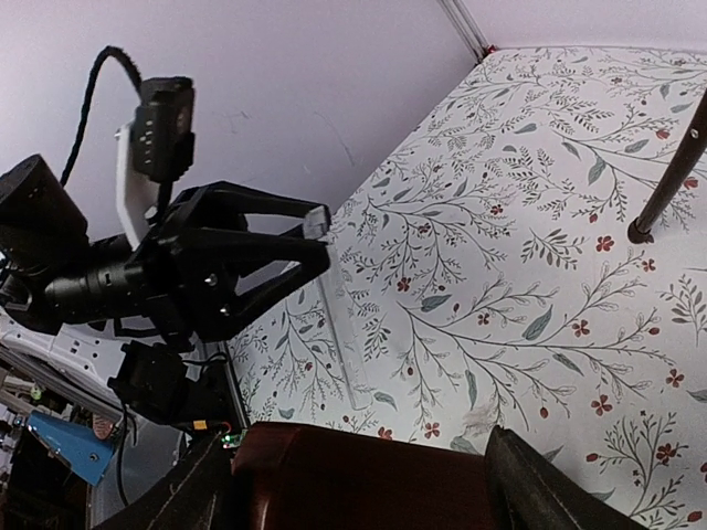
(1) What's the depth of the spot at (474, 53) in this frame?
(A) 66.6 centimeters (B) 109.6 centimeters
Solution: A
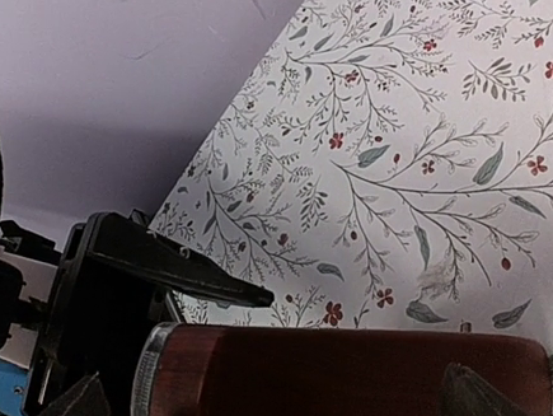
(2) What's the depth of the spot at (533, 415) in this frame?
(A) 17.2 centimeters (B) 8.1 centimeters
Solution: A
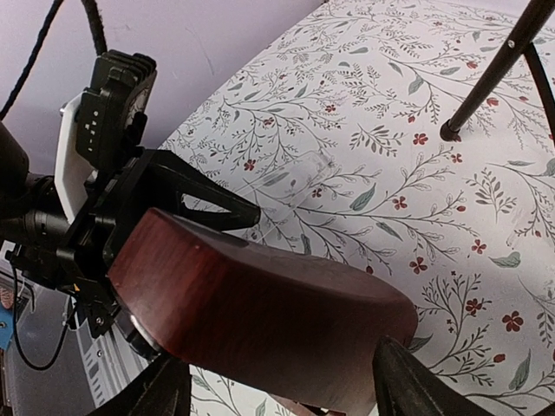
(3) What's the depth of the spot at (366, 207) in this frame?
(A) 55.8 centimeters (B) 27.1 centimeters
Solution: B
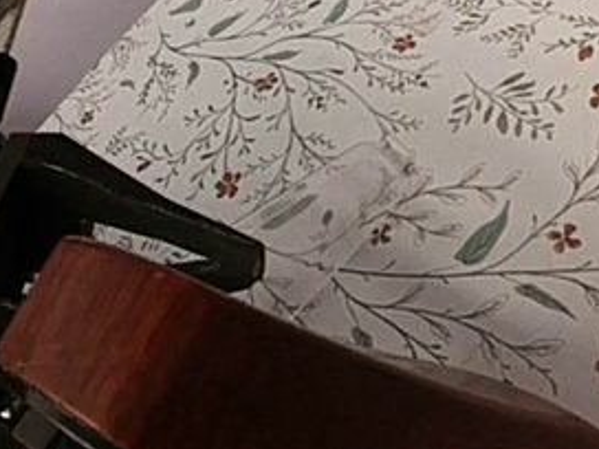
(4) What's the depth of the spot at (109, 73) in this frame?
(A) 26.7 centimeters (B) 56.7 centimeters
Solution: B
